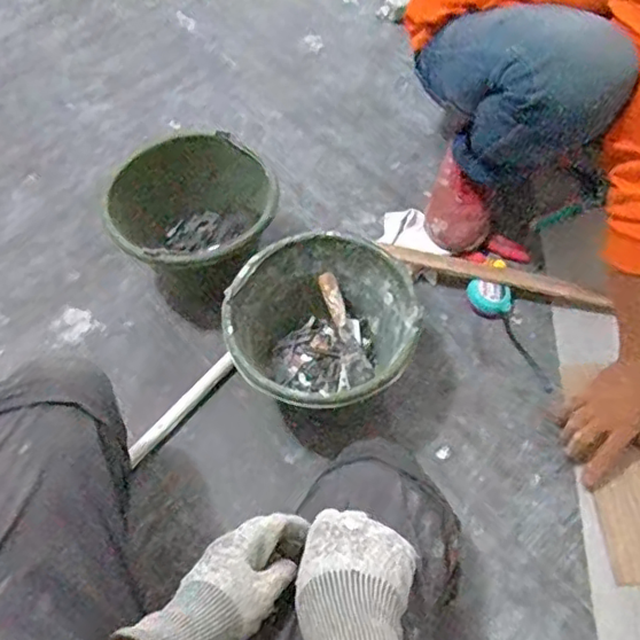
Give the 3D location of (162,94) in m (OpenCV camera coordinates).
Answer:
(-0.344, -0.492, 1.399)

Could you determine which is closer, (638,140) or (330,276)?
(638,140)

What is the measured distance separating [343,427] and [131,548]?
1.097ft

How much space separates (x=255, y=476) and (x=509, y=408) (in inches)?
15.08

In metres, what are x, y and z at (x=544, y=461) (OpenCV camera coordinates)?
(0.313, 0.198, 0.895)

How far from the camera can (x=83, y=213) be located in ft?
4.063

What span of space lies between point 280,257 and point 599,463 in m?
0.516

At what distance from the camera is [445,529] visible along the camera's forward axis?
2.351ft

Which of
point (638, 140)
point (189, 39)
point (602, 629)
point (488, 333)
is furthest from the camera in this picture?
point (189, 39)

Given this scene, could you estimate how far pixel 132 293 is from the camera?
1108 mm

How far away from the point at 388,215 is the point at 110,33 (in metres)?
0.872

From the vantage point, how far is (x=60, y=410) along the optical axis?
2.101 ft

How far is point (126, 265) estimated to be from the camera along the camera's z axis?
1.152 metres

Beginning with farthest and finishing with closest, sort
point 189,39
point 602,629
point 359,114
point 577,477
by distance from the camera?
point 189,39 → point 359,114 → point 577,477 → point 602,629

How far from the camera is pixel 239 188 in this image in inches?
43.03

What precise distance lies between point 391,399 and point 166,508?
0.355 metres

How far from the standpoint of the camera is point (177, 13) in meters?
1.513

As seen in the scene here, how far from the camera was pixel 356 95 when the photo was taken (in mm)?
1337

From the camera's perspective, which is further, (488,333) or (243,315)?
(488,333)

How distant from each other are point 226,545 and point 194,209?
0.687 metres

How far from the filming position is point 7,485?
0.576 meters

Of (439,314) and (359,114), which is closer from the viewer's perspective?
(439,314)

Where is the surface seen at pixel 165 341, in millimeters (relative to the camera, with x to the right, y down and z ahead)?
(-249, 34, 1035)
